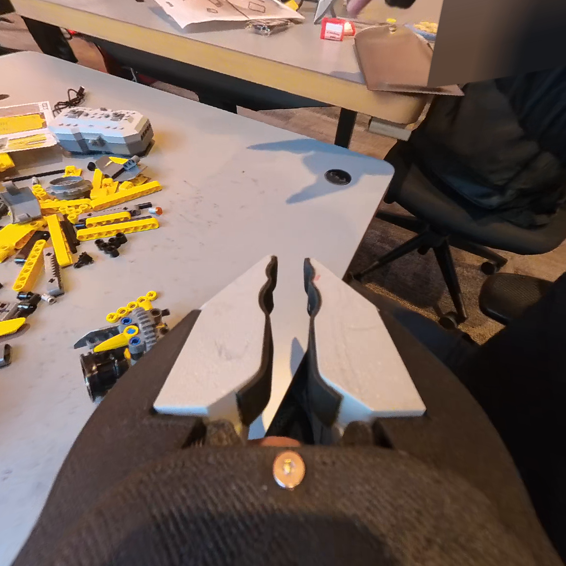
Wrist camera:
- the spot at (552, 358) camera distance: 17.5cm
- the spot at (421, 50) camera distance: 37.1cm
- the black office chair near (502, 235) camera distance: 67.0cm
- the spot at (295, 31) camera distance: 43.7cm
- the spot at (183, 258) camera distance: 25.4cm
